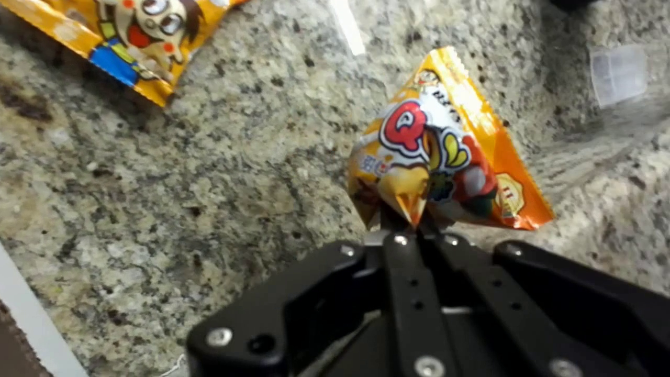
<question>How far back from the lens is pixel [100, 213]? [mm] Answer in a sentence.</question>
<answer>As far as I can tell, pixel [100, 213] is 209 mm from the camera.</answer>
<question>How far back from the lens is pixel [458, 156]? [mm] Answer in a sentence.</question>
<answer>As far as I can tell, pixel [458, 156] is 136 mm from the camera.</answer>
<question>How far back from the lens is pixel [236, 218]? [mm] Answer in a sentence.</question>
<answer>As far as I can tell, pixel [236, 218] is 236 mm from the camera.</answer>
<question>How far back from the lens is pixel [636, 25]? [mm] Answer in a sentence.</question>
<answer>As far as I can tell, pixel [636, 25] is 366 mm from the camera.</answer>
